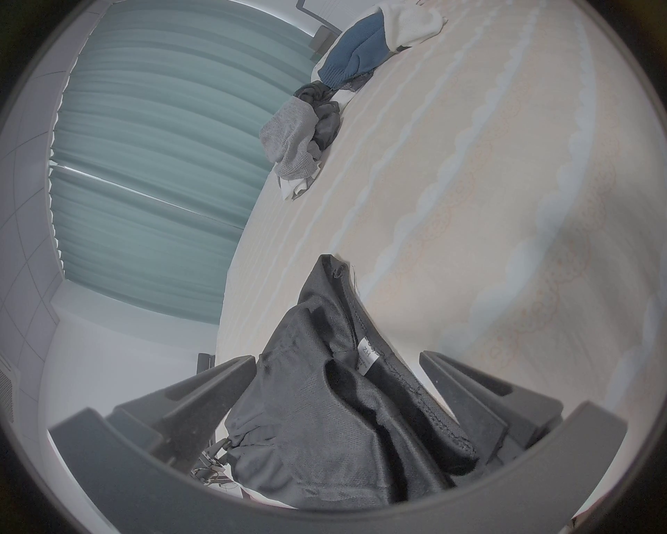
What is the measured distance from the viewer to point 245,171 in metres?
1.273

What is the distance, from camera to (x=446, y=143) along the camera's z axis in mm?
111

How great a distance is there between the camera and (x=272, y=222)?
48.8cm

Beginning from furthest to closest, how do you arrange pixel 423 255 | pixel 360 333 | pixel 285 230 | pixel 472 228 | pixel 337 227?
1. pixel 285 230
2. pixel 337 227
3. pixel 360 333
4. pixel 423 255
5. pixel 472 228

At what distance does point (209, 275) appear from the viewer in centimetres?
176.2

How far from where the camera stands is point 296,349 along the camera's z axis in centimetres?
17.3

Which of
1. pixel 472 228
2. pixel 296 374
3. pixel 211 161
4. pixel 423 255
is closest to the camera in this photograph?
pixel 472 228

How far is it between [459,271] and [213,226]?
184.4 cm

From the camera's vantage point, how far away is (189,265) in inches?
62.42

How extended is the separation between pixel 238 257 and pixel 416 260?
1154 mm

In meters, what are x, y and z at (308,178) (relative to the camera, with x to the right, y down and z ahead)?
(-0.047, -0.168, 0.318)

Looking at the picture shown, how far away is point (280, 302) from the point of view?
282 mm

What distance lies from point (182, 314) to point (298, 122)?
107.44 inches

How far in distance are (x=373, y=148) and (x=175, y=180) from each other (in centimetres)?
170.3

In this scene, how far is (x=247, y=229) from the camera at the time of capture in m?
1.067

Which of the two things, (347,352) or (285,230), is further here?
(285,230)

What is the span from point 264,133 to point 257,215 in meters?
0.589

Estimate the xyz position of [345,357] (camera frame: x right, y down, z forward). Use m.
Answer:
(0.009, 0.068, 0.128)

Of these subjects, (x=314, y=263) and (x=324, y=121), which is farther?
(x=324, y=121)

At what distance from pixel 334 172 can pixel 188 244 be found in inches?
73.23

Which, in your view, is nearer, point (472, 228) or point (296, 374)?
point (472, 228)

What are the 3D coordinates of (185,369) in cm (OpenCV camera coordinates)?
(-201.9, 138.1, 182.0)

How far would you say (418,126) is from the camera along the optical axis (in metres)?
0.139
